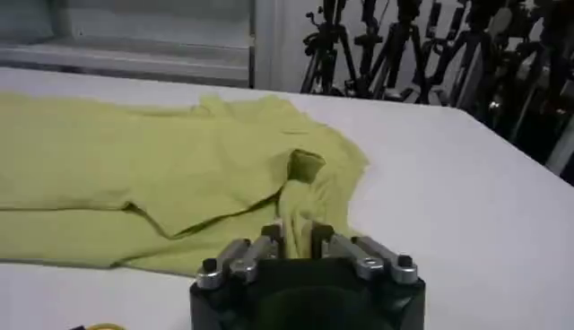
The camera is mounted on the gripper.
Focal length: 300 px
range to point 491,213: 25.1 cm
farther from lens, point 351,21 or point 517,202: point 351,21
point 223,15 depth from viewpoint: 118.5 cm
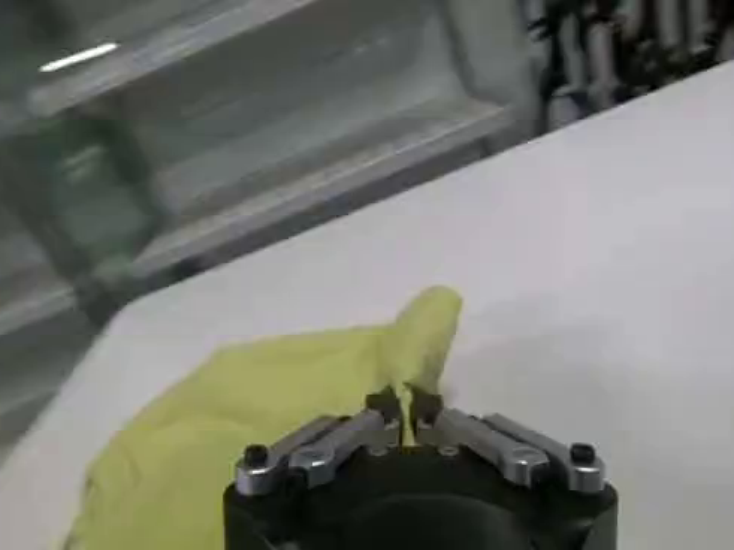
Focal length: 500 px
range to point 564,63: 119.0 cm
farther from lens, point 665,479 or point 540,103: point 540,103
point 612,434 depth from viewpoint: 21.9 cm
